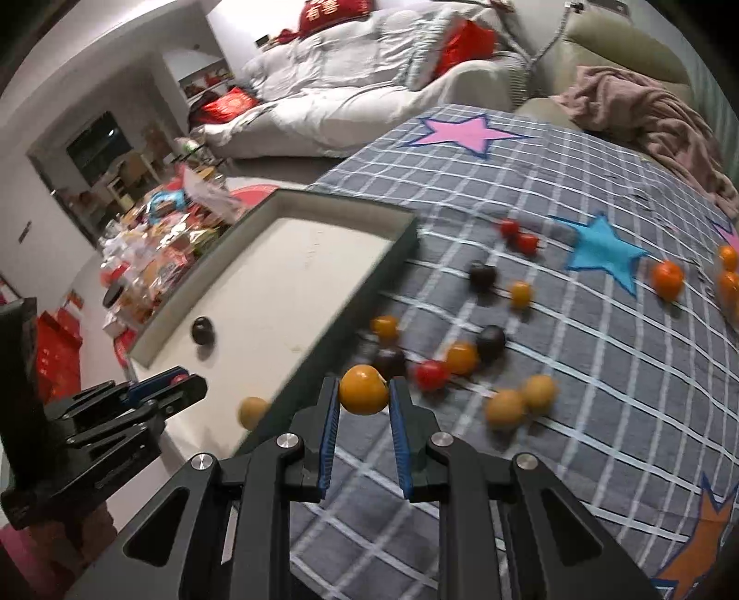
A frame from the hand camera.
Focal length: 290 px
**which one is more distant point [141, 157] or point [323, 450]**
Measured from the camera, the farther of point [141, 157] and point [323, 450] is point [141, 157].

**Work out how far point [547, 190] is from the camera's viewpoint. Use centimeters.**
Looking through the camera, point [547, 190] is about 27.1 cm away.

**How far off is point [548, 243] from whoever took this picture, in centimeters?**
The image puts point [548, 243] at a depth of 22.8 cm.

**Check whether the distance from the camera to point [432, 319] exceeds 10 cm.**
yep

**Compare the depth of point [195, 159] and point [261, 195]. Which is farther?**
Of point [195, 159] and point [261, 195], the one farther from the camera is point [195, 159].

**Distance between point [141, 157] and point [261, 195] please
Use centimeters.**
Point [261, 195] lies at a distance from point [141, 157] of about 433.2 cm.

